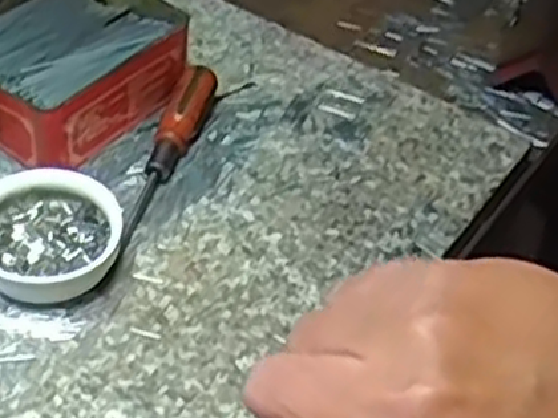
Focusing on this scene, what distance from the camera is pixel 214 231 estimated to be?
1.578 feet

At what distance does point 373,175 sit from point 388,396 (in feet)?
1.004

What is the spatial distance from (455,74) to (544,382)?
0.440m

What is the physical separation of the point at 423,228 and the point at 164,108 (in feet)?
0.527

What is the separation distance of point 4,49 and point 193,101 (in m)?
0.113

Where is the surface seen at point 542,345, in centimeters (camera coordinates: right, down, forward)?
(6.4, 3.3, 24.0)

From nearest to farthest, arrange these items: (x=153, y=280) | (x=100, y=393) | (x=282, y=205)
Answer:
(x=100, y=393), (x=153, y=280), (x=282, y=205)

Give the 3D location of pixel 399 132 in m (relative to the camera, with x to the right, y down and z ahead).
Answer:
(0.070, -0.045, 0.558)

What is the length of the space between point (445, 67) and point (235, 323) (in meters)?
0.294

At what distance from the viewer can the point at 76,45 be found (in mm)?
519

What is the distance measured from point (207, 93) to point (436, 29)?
0.225 m

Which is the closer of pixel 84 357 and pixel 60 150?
pixel 84 357

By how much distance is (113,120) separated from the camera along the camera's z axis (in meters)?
0.518

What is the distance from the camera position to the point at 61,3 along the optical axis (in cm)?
54.9

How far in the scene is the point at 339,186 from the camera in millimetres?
517

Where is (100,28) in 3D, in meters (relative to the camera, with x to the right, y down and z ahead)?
(-0.107, -0.109, 0.549)

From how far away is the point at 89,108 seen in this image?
1.595 feet

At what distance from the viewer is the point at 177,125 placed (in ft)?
1.663

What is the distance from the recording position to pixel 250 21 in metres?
0.624

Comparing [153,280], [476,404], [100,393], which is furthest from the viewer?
[153,280]

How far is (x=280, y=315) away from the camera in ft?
1.464

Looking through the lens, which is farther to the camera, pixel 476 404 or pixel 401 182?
pixel 401 182
